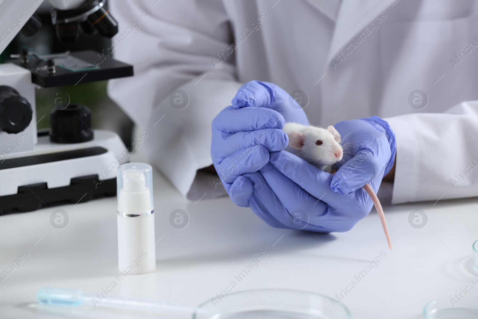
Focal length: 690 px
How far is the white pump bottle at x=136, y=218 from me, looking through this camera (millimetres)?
612 millimetres
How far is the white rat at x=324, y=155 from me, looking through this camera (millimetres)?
647 millimetres
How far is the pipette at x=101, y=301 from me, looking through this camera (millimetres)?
576 millimetres
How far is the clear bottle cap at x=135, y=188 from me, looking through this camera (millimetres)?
609 millimetres
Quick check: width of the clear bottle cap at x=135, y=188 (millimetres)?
31 millimetres
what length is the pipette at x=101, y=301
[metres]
0.139 metres
